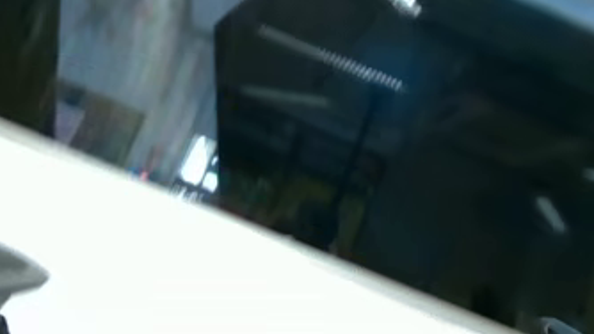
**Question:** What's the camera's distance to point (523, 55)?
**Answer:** 152.4 centimeters

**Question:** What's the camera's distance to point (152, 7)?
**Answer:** 136.3 centimeters

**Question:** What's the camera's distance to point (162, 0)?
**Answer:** 137.1 centimeters

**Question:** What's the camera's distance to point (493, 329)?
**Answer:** 70.1 centimeters

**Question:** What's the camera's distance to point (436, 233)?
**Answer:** 122.5 centimeters

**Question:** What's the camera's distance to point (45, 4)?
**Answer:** 130.8 centimeters

